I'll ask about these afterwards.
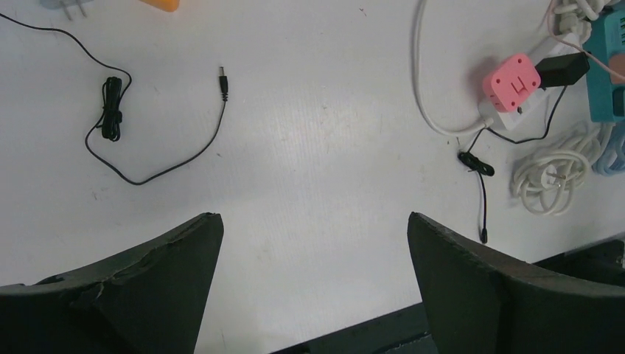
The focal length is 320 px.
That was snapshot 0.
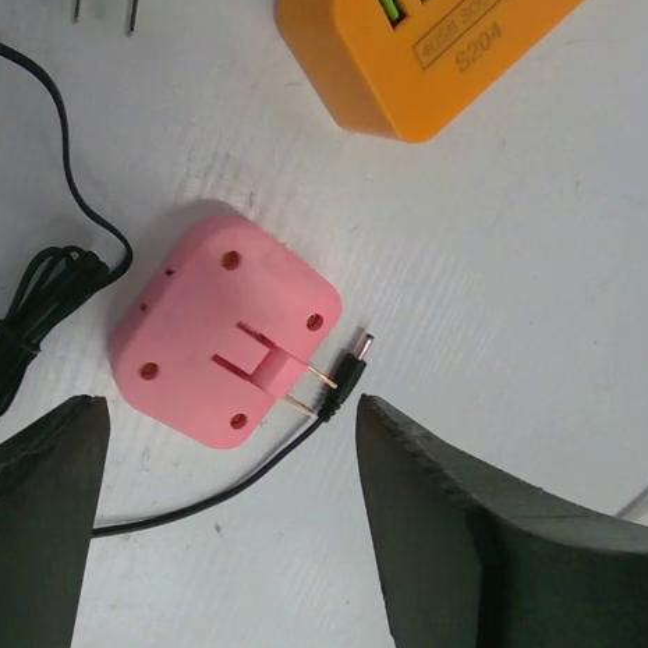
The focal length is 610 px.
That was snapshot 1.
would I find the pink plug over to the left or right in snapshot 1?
left

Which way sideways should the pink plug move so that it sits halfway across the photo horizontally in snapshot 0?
left

